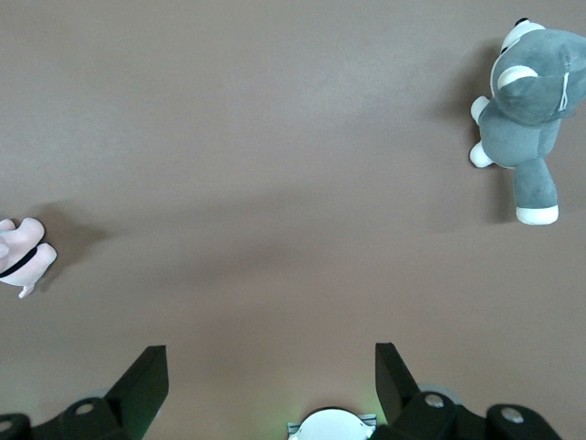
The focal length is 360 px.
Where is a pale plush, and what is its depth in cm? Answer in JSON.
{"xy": [20, 256], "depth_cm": 59.8}
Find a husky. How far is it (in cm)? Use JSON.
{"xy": [526, 124], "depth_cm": 47.4}
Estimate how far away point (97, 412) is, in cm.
10.2
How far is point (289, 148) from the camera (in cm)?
59.7
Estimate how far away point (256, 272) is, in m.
0.651
